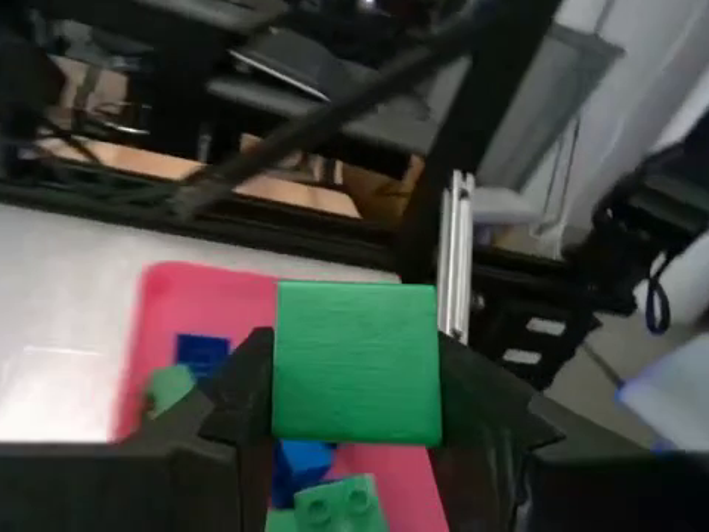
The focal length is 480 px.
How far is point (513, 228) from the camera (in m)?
0.923
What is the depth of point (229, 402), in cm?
7.1
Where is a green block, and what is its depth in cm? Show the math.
Position in the image: (358, 379)
Opposite edges: (273, 360), (437, 365)
Size in the image = √((437 - 273)² + (365 - 360)²) = 164 px
Actual size ≈ 3.0 cm
Depth = focal length · actual size / size in the image = 480 · 3.0 / 164 = 8.8 cm
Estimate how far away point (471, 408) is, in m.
0.072
